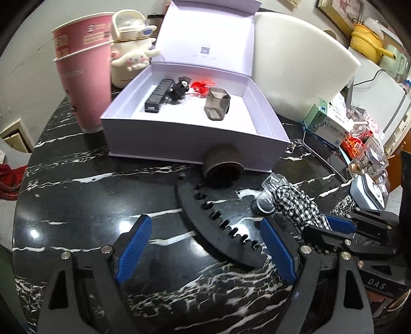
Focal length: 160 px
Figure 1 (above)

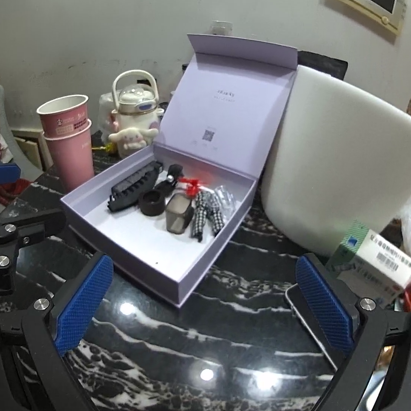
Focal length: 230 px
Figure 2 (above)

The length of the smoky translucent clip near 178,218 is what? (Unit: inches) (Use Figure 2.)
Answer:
2.4 in
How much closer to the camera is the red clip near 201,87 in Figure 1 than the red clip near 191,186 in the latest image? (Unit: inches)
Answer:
4.7 in
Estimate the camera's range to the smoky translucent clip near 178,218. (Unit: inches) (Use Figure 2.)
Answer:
12.7 in
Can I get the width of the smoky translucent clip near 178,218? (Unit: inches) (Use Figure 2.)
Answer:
1.6 in
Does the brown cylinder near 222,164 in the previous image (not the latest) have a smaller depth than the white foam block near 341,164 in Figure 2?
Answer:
Yes
